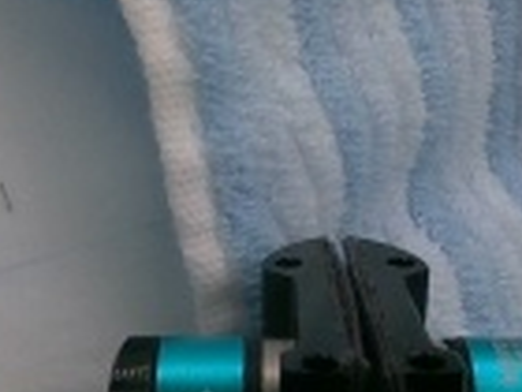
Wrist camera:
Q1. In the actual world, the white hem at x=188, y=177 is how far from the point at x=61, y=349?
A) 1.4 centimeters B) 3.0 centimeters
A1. B) 3.0 centimeters

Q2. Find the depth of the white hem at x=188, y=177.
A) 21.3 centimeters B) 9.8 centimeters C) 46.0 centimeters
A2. B) 9.8 centimeters

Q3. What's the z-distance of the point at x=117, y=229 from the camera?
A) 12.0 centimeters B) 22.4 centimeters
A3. A) 12.0 centimeters

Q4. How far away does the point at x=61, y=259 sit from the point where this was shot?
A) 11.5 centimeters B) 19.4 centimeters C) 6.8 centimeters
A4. A) 11.5 centimeters

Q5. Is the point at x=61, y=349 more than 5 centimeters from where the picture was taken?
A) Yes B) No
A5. A) Yes

